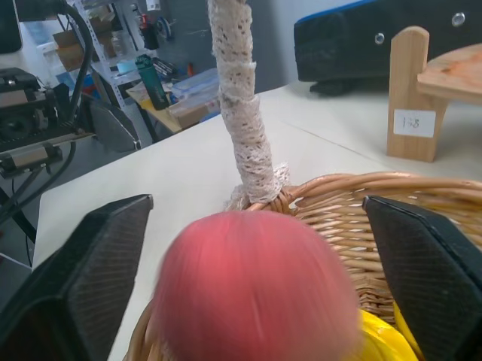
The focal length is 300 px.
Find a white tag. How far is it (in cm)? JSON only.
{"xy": [413, 122], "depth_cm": 32.2}
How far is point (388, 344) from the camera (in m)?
0.12
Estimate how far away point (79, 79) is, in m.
0.21
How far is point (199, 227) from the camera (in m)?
0.10
